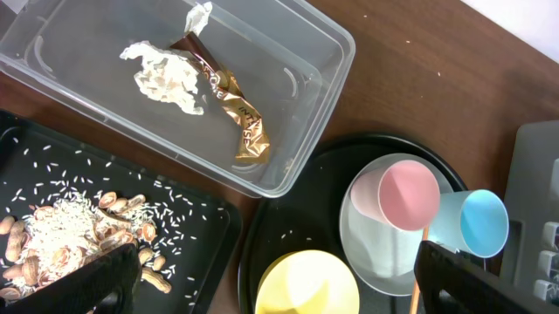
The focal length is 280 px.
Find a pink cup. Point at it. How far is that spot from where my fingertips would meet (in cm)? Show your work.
Where the fingertips would meet: at (277, 257), depth: about 9.5 cm
Pink cup: at (395, 192), depth: about 32.2 cm
Forward = object depth - fingertip depth = 32.2 - 9.5 = 22.7 cm
Right of the fingertips: about 13.2 cm
Down from the fingertips: about 0.6 cm
Straight-line distance = sqrt(forward^2 + right^2 + down^2) = sqrt(22.7^2 + 13.2^2 + 0.6^2) = 26.3 cm
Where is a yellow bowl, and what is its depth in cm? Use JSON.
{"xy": [307, 286], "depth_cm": 35.0}
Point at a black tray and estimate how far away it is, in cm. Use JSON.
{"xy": [203, 260], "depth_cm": 32.6}
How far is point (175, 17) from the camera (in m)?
0.35
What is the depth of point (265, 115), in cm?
36.2
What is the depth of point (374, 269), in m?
0.38
